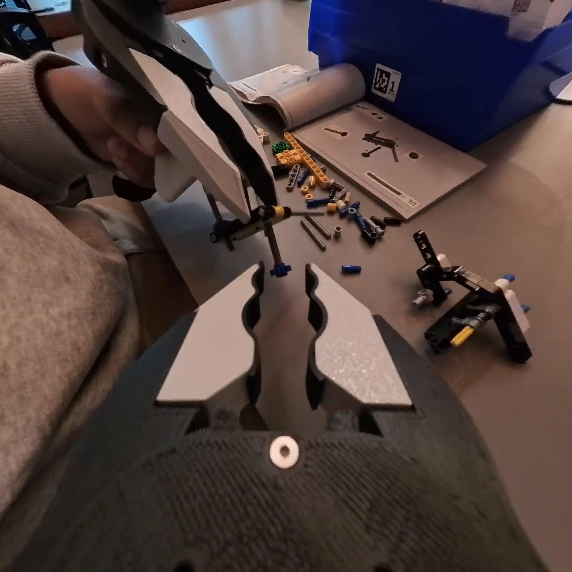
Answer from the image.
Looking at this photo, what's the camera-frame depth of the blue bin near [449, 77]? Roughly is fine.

24 cm

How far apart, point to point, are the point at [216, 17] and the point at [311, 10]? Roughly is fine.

40 cm

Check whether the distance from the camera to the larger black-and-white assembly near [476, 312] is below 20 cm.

yes

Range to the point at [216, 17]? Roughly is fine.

56 cm

